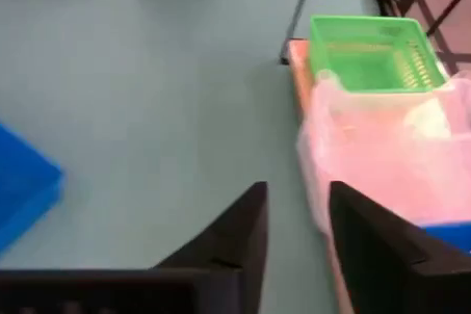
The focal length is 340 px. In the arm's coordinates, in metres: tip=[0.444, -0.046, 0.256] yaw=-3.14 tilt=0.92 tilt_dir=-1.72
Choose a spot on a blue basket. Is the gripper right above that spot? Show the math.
Blue basket: at (0, 177)
Going straight down, the gripper lands at: (234, 298)
Offset right in the picture ≈ -0.232 m
Offset up in the picture ≈ 0.095 m
Picture right, in the arm's axes = (cos(yaw), sin(yaw)) = (cos(-3.14), sin(-3.14)) = (-1.000, -0.002)
Picture up, in the arm's axes = (-sin(yaw), cos(yaw)) = (0.002, -1.000)
Move = offset right × picture right + offset up × picture up = -0.232 × (-1.000, -0.002) + 0.095 × (0.002, -1.000) = (0.232, -0.095) m
Goal = tip + move = (0.444, -0.046) + (0.232, -0.095) = (0.676, -0.141) m
Distance to move = √(0.232² + (-0.095)²) = 0.251 m
Lined up (within 0.02 m)? 0.251 ≥ 0.02, so no
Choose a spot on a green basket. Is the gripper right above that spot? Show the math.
Green basket: at (374, 50)
Going straight down, the gripper lands at: (234, 298)
Offset right in the picture ≈ 0.157 m
Offset up in the picture ≈ 0.296 m
Picture right, in the arm's axes = (cos(yaw), sin(yaw)) = (cos(-3.14), sin(-3.14)) = (-1.000, -0.002)
Picture up, in the arm's axes = (-sin(yaw), cos(yaw)) = (0.002, -1.000)
Move = offset right × picture right + offset up × picture up = 0.157 × (-1.000, -0.002) + 0.296 × (0.002, -1.000) = (-0.156, -0.296) m
Goal = tip + move = (0.444, -0.046) + (-0.156, -0.296) = (0.288, -0.342) m
Distance to move = √((-0.156)² + (-0.296)²) = 0.335 m
Lined up (within 0.02 m)? 0.335 ≥ 0.02, so no
